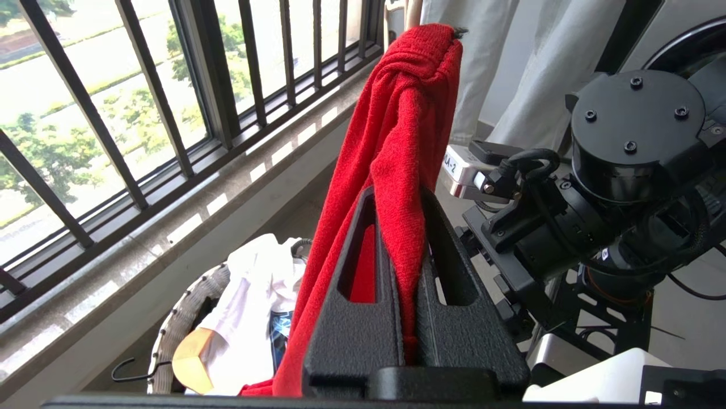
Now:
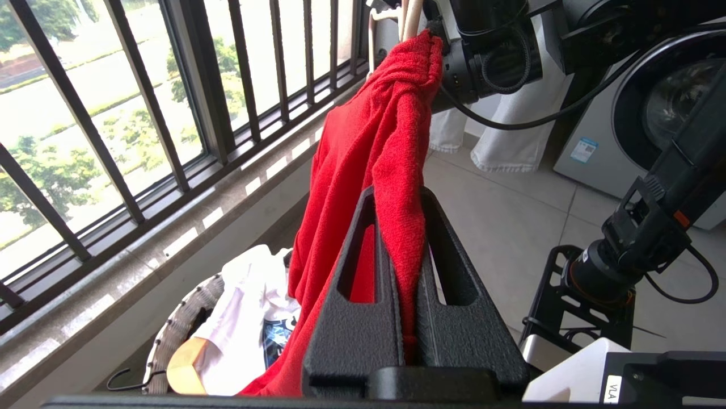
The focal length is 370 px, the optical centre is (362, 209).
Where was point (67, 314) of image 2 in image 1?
[70, 301]
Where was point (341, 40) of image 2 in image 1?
[350, 20]
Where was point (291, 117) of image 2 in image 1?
[298, 101]
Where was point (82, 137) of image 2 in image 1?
[81, 116]
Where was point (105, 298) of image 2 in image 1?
[108, 285]
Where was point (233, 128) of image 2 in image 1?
[239, 111]
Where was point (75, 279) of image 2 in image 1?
[78, 266]
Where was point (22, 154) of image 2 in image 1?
[22, 131]
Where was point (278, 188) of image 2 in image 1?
[283, 174]
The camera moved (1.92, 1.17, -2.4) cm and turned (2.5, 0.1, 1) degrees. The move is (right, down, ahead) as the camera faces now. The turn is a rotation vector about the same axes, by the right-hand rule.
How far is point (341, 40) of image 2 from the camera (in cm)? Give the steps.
Same point in image 1: (350, 20)
Lens distortion: small
Without the rotation = (350, 20) rotated by (-2.5, -0.1, -1) degrees = (347, 40)
Shift in x = 347 − 341 = 6 px, too small to triangulate
Estimated depth ≈ 130.6 cm
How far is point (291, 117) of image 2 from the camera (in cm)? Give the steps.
Same point in image 1: (298, 101)
Lens distortion: small
Without the rotation = (298, 101) rotated by (-2.5, -0.1, -1) degrees = (296, 119)
Shift in x = 296 − 291 = 5 px, too small to triangulate
Estimated depth ≈ 117.4 cm
